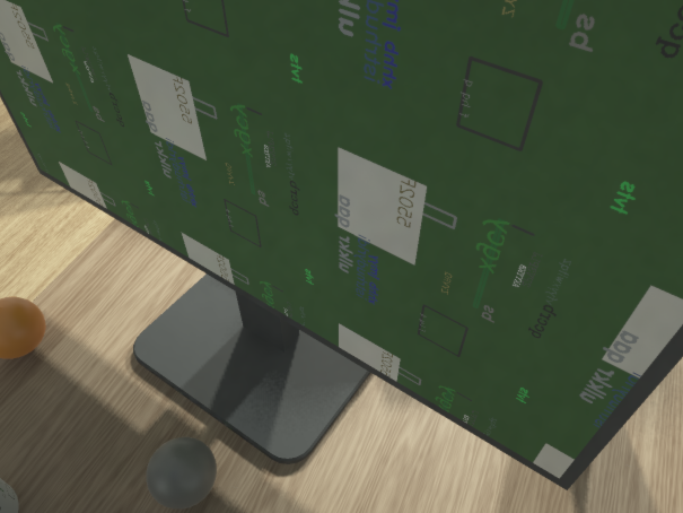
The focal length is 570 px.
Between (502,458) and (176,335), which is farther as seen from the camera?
(176,335)

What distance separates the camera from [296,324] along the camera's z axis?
1.627 feet

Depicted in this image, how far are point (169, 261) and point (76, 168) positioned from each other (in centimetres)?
15.1

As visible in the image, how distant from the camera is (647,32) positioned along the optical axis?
191 mm

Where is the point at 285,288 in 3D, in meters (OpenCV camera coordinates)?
(-0.046, 0.026, 0.464)

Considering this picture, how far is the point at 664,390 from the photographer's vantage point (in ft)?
1.829

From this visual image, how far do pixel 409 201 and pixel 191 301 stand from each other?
0.372m

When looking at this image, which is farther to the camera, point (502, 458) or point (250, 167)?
point (502, 458)

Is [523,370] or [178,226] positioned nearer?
[523,370]

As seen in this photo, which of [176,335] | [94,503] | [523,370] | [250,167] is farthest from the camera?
[176,335]

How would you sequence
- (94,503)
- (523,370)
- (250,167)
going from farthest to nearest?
(94,503)
(250,167)
(523,370)

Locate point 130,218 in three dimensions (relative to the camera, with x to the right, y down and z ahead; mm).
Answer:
(-208, -37, 562)

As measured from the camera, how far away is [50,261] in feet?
5.707

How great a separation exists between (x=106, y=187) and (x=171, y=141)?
6.28 inches

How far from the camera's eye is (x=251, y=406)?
1.756ft

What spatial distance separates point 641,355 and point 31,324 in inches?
20.87

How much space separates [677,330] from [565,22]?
0.498ft

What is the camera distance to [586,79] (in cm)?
21.4

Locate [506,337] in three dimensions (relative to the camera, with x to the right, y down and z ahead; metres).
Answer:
(0.098, 0.048, 0.337)

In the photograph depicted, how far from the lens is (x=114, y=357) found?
581 millimetres

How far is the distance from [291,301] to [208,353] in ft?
0.495

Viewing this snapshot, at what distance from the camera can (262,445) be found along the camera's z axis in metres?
0.510

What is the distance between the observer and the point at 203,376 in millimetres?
556
